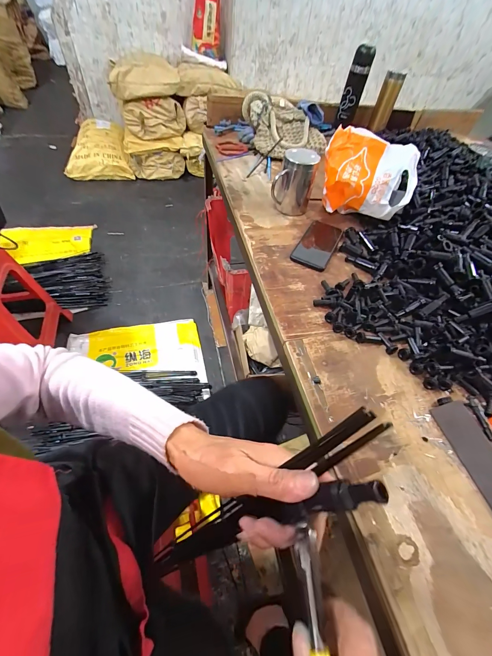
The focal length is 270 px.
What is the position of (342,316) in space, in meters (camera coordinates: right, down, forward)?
(0.165, -0.020, 0.470)

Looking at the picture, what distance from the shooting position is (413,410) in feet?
1.261

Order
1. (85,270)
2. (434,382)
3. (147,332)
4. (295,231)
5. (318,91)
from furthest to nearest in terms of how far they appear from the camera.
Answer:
(318,91) → (85,270) → (147,332) → (295,231) → (434,382)

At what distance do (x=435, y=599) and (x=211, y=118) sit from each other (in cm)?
121.3

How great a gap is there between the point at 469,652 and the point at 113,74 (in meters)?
2.776

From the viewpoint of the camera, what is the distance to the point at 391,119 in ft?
3.423

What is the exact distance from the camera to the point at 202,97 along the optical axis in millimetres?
1797

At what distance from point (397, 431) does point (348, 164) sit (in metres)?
0.529

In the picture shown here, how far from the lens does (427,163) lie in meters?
0.788

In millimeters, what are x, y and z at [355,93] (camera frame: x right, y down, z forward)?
(363, -778, 909)

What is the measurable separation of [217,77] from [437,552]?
94.52 inches

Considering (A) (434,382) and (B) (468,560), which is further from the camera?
(A) (434,382)

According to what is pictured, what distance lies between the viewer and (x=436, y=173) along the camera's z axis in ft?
2.396

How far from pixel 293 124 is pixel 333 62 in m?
1.732

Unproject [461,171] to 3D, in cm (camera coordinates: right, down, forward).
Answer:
(57.8, -42.1, 73.5)

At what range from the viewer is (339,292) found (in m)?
0.497

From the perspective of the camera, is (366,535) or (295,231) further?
(295,231)

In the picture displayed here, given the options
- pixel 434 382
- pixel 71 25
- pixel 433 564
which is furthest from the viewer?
pixel 71 25

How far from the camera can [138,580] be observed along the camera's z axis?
32.9 cm

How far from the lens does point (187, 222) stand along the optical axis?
1.731 meters

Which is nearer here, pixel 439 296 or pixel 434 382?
pixel 434 382

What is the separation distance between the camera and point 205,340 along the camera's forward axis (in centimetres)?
132.5

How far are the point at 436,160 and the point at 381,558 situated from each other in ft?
3.191
